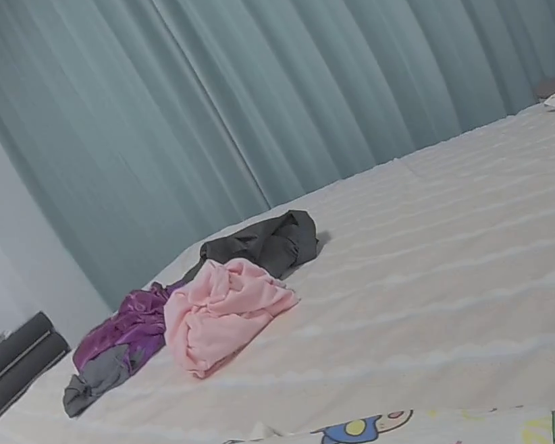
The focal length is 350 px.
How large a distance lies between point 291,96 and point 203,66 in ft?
1.47

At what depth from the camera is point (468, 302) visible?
0.30 metres

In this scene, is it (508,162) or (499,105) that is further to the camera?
(499,105)

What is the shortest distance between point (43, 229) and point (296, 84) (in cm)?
206.5

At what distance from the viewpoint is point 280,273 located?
2.029ft

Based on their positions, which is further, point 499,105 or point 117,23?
point 117,23

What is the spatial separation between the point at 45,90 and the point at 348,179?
1966 millimetres

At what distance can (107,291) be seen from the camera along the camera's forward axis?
2.46 metres

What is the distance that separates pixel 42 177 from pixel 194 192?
1.29m

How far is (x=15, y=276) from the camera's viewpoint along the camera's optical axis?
2104mm

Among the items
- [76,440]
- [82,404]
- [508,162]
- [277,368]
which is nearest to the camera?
[277,368]

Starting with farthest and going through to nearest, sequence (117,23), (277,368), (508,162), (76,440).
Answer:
(117,23), (508,162), (76,440), (277,368)

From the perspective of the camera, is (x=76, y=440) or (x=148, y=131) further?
(x=148, y=131)

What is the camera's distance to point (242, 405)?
1.039 ft

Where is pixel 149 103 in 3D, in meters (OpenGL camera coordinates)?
(-0.650, 0.634, -1.776)

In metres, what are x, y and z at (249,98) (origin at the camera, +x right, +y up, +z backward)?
(-0.125, 0.571, -1.621)

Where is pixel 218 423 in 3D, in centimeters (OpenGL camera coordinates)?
(-6.0, -19.8, -30.6)

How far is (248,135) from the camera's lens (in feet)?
5.54

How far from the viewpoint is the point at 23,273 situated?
6.961ft

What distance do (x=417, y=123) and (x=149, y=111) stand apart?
1296 millimetres

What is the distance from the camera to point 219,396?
351mm

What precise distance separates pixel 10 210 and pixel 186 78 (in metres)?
1.65

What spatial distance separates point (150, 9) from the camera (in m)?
1.60
